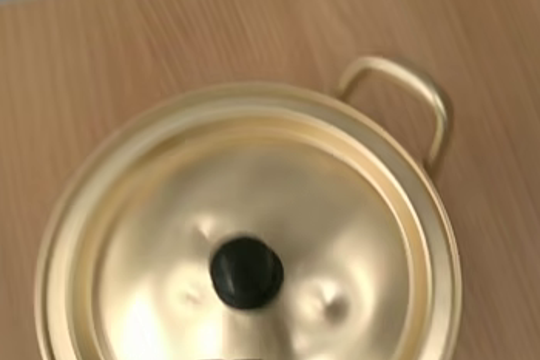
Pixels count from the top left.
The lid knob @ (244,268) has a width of 2.7 centimeters.
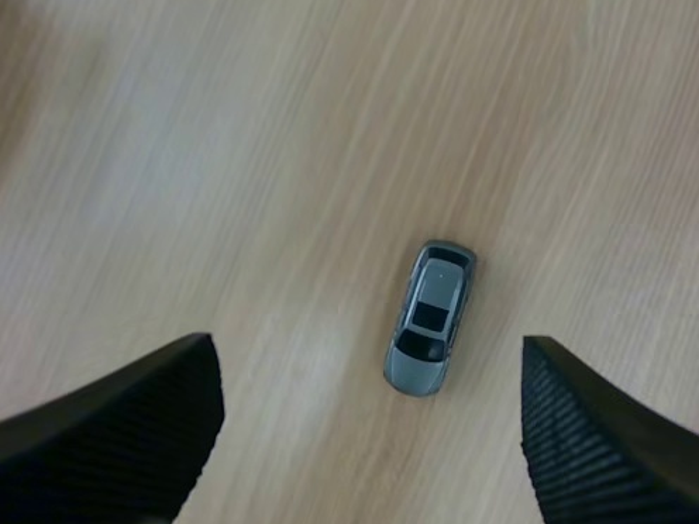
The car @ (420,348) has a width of 2.6 centimeters.
